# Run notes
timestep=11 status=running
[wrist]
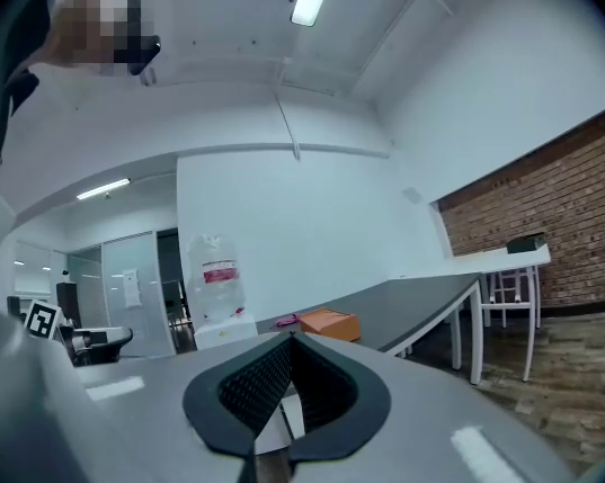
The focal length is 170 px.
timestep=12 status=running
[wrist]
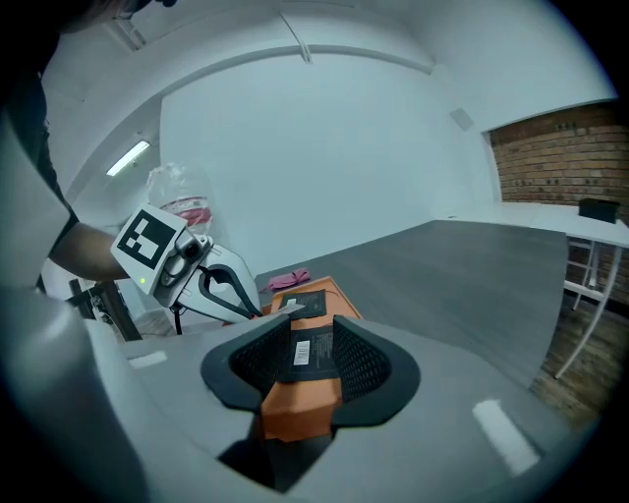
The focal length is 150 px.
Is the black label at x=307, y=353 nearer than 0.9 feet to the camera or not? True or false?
true
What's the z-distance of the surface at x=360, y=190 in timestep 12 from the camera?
2.3 feet
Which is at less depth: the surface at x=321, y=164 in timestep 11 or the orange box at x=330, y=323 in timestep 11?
the orange box at x=330, y=323 in timestep 11
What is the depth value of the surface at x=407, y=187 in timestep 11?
5.4 feet
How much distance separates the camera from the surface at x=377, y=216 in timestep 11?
4.8 feet
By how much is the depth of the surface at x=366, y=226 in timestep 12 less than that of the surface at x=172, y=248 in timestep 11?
6.8 feet
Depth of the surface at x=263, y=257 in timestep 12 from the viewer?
2.3 feet
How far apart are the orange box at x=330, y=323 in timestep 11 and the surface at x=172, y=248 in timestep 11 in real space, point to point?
11.4 feet
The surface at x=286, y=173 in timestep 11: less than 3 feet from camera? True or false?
false
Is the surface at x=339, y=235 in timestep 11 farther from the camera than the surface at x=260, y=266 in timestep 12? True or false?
true
